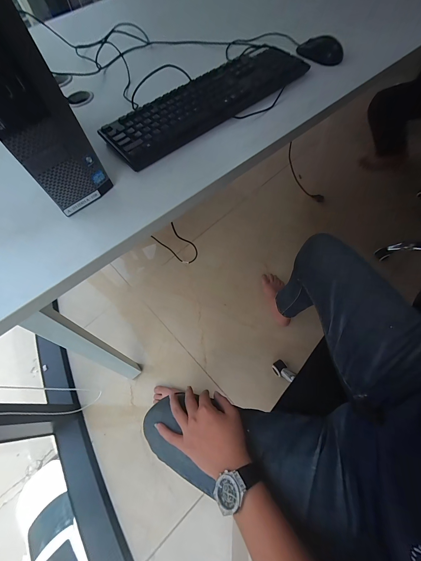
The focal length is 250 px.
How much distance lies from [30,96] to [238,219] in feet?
3.413

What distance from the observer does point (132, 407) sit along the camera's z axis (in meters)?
0.937

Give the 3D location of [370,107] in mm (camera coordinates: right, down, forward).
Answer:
(654, -709, 1006)

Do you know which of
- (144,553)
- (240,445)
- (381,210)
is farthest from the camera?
(381,210)

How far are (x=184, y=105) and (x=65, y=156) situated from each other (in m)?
0.261

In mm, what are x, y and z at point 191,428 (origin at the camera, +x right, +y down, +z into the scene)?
(-31, 244, 405)

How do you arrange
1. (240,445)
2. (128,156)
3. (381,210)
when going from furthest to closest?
1. (381,210)
2. (128,156)
3. (240,445)

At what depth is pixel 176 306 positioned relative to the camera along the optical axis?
1126 mm

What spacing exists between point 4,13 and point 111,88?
1.450 feet

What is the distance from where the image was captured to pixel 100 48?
591 millimetres

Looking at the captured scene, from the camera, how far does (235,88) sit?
19.08 inches

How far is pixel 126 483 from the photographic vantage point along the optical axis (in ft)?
2.760

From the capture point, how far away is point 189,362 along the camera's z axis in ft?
3.291

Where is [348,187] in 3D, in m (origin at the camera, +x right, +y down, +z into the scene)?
(0.818, -0.552, 1.461)

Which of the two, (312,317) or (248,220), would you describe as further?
(248,220)

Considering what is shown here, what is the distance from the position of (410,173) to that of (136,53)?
1.498 metres

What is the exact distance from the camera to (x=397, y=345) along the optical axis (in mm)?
457

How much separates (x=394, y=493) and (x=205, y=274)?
37.68 inches

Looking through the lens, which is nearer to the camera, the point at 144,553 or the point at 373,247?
the point at 144,553

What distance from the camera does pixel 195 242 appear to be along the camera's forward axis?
1231 mm

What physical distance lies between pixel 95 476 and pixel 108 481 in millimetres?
58

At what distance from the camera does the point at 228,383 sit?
0.971 meters

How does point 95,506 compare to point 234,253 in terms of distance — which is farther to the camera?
point 234,253
